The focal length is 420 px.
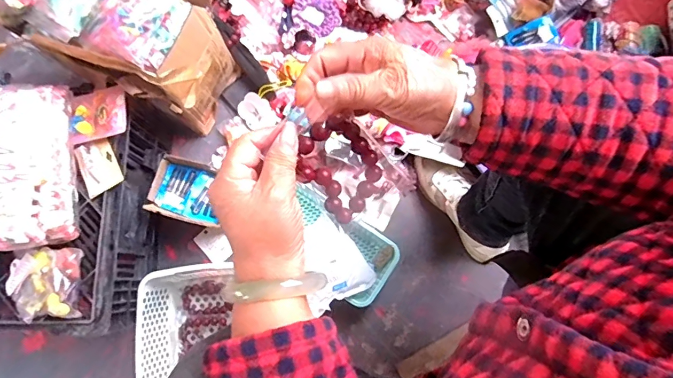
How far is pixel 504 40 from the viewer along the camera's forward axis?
87.6 cm

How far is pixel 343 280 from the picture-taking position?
71.8 centimetres

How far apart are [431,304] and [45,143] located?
67.7 centimetres

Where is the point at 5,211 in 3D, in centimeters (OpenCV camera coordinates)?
(-44.2, 3.0, 56.7)

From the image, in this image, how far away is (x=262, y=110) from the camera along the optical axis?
33.21 inches

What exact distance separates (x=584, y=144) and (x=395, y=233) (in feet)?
1.76

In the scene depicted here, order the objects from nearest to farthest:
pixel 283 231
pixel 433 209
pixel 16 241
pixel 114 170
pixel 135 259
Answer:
pixel 283 231, pixel 16 241, pixel 114 170, pixel 135 259, pixel 433 209

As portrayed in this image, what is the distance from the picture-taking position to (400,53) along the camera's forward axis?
300 mm

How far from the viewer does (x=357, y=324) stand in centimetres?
79.7

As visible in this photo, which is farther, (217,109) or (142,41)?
(217,109)

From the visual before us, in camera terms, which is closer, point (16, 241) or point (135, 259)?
point (16, 241)

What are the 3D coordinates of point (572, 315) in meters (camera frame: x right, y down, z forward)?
(0.139, 0.075, 0.250)

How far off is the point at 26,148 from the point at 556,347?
67.2 centimetres

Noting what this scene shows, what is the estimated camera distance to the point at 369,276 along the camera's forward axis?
2.544 feet

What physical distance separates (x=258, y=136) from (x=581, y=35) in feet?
2.73

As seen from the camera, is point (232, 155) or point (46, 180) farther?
point (46, 180)

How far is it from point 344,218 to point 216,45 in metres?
0.50

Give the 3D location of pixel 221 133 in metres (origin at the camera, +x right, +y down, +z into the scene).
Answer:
(-0.232, -0.113, 0.861)

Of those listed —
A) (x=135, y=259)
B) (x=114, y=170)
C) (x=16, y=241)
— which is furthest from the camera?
(x=135, y=259)

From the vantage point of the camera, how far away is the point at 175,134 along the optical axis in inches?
33.82

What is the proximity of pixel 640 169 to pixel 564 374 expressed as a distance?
17.0 cm

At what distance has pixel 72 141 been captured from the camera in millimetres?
654

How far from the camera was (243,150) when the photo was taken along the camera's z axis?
29.9cm
